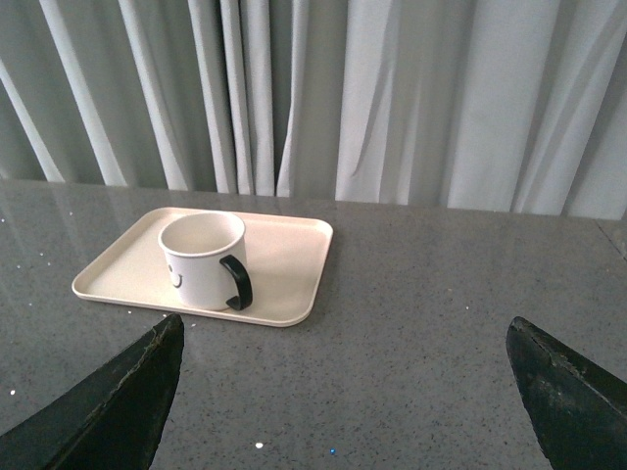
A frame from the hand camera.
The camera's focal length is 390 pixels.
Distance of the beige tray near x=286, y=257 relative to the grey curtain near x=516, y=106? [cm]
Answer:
roughly 37.6cm
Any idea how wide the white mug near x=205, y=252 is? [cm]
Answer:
8.3cm or so.
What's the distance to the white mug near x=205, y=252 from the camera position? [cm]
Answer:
It's about 49.0cm away.
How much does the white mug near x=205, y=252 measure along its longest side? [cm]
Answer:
Roughly 11.6cm at its longest.
